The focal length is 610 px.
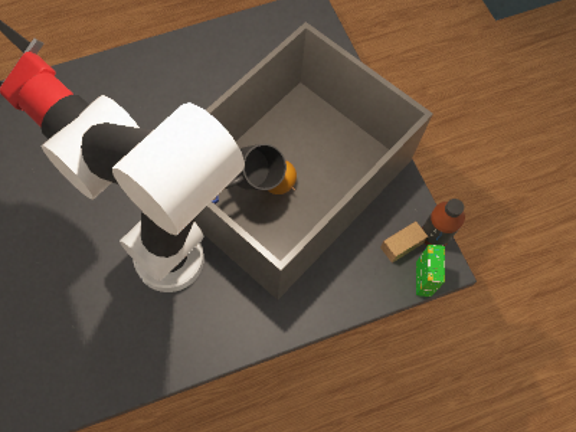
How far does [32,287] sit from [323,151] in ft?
2.05

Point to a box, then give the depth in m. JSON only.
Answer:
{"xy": [431, 271], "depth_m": 1.059}

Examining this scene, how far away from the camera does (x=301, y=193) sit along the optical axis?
120.6cm

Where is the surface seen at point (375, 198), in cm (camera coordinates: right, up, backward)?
(17.1, 3.5, -121.0)

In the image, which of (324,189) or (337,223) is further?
(324,189)

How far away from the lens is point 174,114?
65.5 centimetres

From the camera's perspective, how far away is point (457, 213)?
1064mm

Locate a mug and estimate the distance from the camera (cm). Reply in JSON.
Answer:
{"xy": [261, 167], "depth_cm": 114.2}

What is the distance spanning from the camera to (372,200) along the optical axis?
120.6 centimetres

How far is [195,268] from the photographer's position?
3.603ft

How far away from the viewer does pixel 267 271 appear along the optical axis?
3.368ft

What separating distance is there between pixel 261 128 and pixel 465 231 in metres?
0.95

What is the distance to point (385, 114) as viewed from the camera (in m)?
1.18

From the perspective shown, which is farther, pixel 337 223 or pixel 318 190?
pixel 318 190

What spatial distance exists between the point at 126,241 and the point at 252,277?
253mm

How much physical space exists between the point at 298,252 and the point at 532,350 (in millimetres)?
1133

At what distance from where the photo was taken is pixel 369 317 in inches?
43.81

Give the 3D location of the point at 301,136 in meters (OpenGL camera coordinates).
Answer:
(0.028, 0.164, -1.260)
